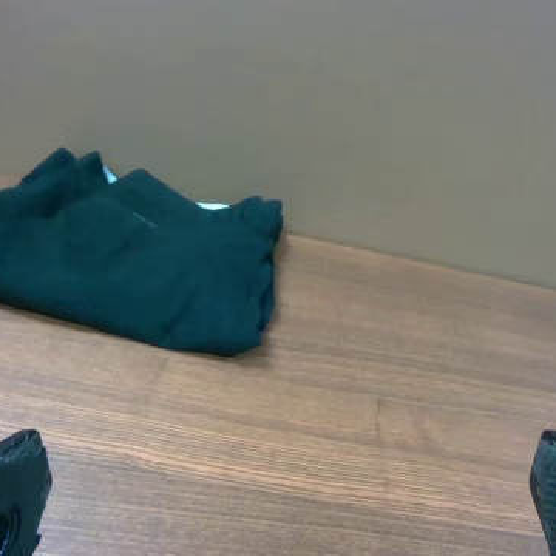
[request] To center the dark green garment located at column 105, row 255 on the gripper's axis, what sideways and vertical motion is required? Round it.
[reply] Move the gripper 16 cm to the left and 10 cm down.
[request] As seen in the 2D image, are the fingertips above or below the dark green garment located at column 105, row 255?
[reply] The fingertips appear below the dark green garment located at column 105, row 255 in the 2D image.
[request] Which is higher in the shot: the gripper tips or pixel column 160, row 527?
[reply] In the shot, the gripper tips appear higher than pixel column 160, row 527.
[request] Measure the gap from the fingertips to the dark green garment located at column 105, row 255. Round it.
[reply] 38 cm in a straight line.
